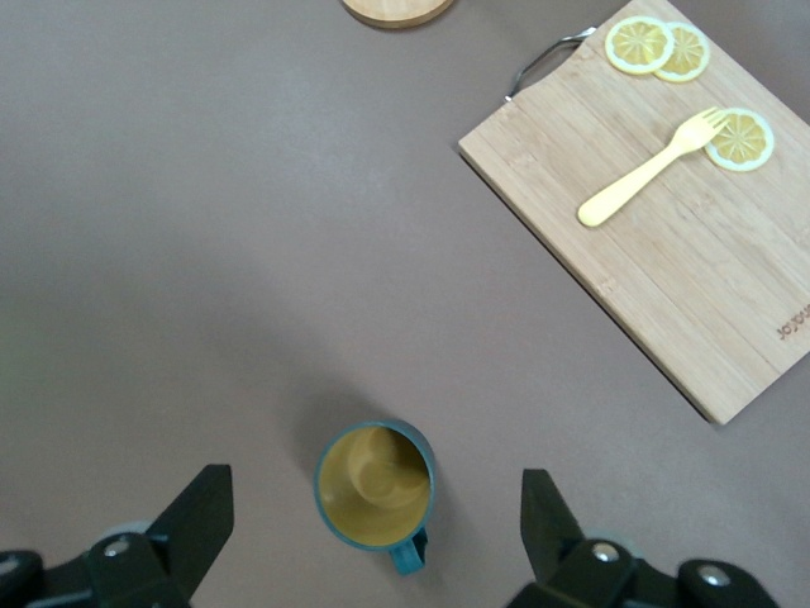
Toward the cutting board located at (699, 266): must the cup shift left or right in the frame? Answer: right
in the photo, does the cup have to go down or up to get to the cutting board located at (699, 266)? Answer: up
Say the robot moves its gripper 12 centimeters forward in the direction it's pointing. Would the fingertips end up short of where they'd be level with the cup? Write 1 for yes and 0 for no. Answer: 1
